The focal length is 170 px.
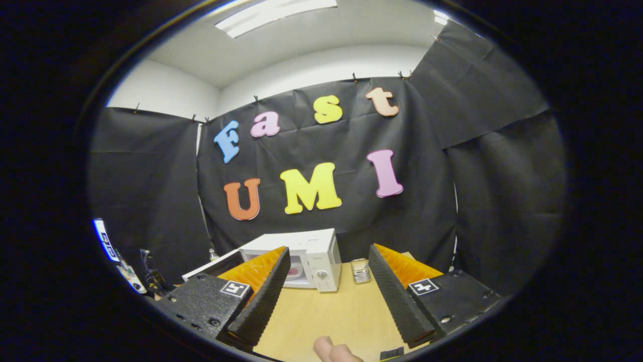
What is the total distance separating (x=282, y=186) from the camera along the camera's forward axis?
39.16 inches

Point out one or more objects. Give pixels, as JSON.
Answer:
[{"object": "small glass container", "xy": [359, 271]}, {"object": "food", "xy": [293, 271]}]

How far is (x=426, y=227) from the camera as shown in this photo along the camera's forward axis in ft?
2.710

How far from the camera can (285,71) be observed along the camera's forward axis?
3.957 ft

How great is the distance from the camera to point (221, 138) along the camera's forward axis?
106.9cm

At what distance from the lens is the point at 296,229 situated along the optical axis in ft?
3.107

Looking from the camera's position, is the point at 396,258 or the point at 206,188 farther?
the point at 206,188

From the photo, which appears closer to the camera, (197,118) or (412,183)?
(412,183)

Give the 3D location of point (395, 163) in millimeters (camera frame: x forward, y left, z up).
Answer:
(894, -432, 141)

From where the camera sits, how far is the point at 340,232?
3.005 ft

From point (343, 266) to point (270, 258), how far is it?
0.793 m

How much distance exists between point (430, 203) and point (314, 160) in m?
0.791

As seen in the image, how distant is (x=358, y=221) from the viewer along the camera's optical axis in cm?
90.1

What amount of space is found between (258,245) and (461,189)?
116.1 cm

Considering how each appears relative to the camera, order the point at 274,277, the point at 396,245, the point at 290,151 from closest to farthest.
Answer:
the point at 274,277 → the point at 396,245 → the point at 290,151

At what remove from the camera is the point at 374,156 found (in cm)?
92.3

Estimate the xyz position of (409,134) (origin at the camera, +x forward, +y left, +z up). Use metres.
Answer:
(0.893, -0.556, 0.362)

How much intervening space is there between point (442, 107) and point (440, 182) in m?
0.550
